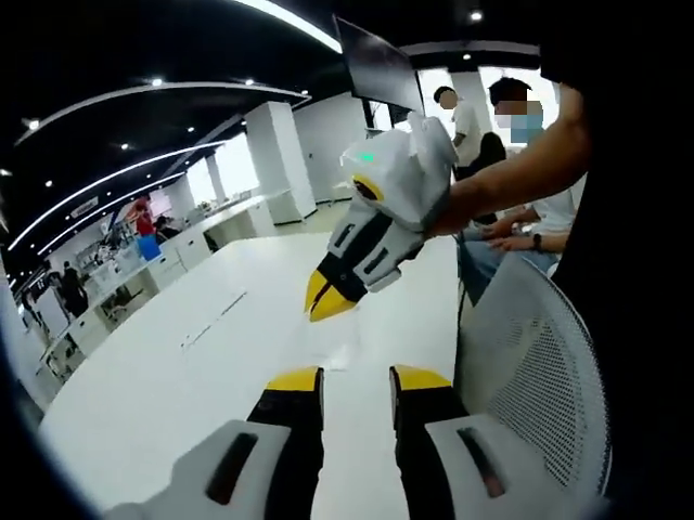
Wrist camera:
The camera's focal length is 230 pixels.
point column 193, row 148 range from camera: 166 in
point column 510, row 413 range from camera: 7 in
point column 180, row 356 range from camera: 16 in
